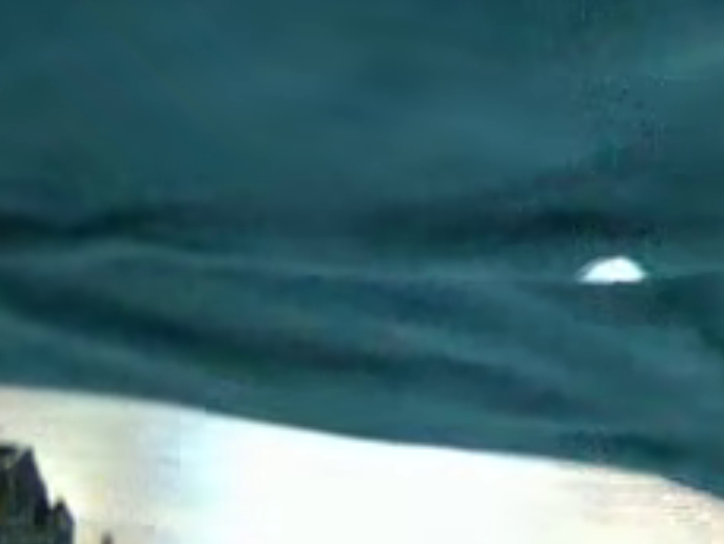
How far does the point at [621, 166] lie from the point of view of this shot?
177 mm
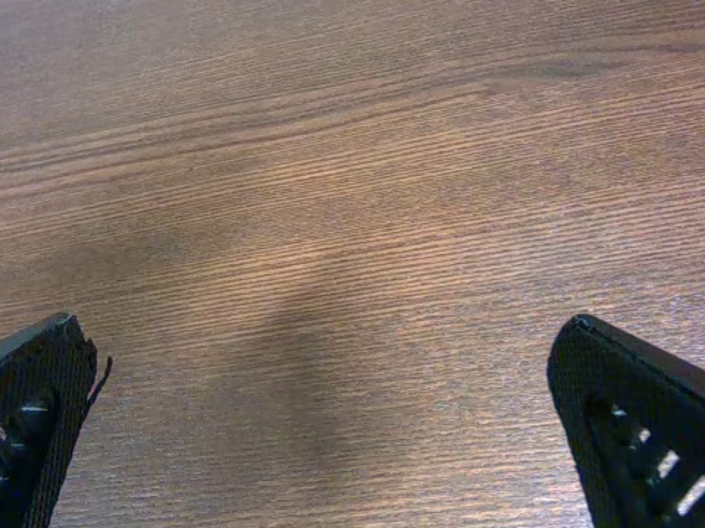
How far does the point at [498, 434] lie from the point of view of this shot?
183 mm
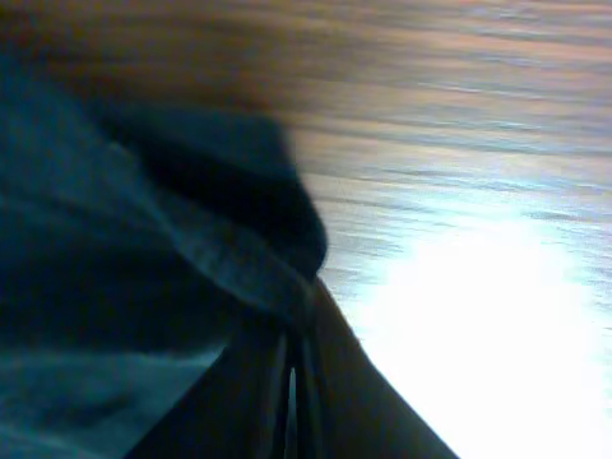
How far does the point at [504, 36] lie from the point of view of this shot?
81 mm
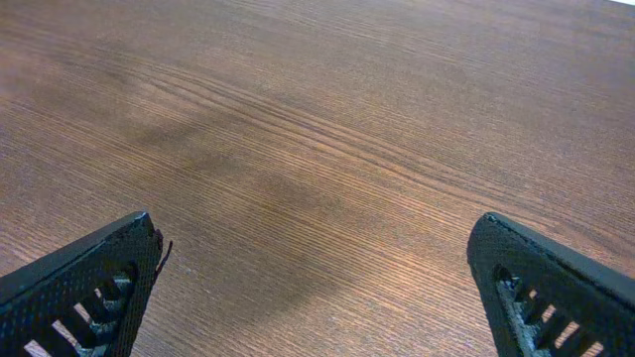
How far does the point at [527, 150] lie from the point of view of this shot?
300 mm
